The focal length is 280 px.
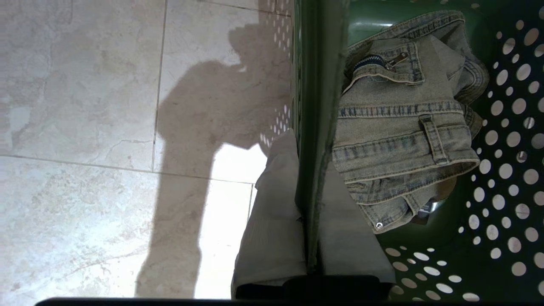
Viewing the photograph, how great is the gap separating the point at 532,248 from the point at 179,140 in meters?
0.55

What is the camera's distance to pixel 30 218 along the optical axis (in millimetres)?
572

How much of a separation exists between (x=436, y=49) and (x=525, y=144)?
0.457 ft

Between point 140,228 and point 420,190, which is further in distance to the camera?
point 140,228

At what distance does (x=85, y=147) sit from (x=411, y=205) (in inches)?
23.53

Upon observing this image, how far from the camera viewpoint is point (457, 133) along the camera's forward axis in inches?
11.55

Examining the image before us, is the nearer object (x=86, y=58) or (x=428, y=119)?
(x=428, y=119)

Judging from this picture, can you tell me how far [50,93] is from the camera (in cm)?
54.4

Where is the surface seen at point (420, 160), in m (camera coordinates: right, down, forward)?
(0.164, 0.007, 0.300)

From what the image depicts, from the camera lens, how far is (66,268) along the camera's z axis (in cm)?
59.0

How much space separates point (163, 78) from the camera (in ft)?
1.82

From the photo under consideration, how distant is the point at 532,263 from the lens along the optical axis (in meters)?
0.25

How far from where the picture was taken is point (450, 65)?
1.050ft

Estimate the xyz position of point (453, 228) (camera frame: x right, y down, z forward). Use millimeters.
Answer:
(246, 99, 366)

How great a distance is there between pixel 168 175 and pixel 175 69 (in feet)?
0.71

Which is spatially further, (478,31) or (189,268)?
(189,268)

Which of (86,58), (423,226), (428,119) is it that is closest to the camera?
(428,119)

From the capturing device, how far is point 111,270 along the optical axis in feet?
1.96

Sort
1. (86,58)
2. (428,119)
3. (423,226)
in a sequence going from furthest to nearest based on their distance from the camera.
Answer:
1. (86,58)
2. (423,226)
3. (428,119)

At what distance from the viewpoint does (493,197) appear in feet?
1.03

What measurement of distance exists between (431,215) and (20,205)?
0.76 m

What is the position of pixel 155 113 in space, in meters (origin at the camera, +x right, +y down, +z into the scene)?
(-0.233, -0.084, 0.561)

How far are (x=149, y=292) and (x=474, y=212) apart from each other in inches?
24.79
